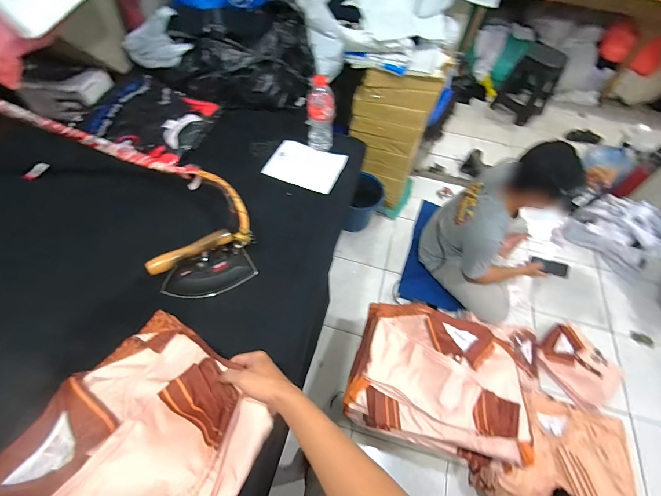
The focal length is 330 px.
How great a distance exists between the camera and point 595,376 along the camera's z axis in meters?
1.390

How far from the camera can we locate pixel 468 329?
39.35 inches

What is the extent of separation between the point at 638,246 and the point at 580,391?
843 mm

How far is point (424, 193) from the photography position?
201.4 cm

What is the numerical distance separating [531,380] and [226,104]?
5.087 ft

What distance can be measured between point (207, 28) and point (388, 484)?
1170mm

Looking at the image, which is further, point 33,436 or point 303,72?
point 303,72

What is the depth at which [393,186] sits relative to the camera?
5.893 ft

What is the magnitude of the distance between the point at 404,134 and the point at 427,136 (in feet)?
1.312

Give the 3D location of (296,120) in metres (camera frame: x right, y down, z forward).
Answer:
(-0.124, -0.463, 1.192)

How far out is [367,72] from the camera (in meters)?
1.377

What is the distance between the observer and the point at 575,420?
125.9cm

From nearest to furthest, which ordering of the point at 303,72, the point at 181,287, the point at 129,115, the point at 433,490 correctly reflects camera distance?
the point at 181,287 → the point at 129,115 → the point at 303,72 → the point at 433,490

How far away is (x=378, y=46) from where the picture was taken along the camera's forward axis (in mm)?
1249

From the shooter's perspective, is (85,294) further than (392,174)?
No

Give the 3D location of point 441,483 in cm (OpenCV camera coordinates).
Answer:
(42.1, 89.1, 123.9)

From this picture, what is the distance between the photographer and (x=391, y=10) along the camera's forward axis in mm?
1289

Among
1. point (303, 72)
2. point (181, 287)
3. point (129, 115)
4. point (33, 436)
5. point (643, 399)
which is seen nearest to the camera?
point (33, 436)

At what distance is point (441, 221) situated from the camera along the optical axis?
1.528 m

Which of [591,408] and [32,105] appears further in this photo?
[591,408]

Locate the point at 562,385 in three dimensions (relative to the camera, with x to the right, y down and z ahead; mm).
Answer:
(965, 570, 1362)

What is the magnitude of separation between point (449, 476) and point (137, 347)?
1233 millimetres

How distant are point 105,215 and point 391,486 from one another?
3.676 ft
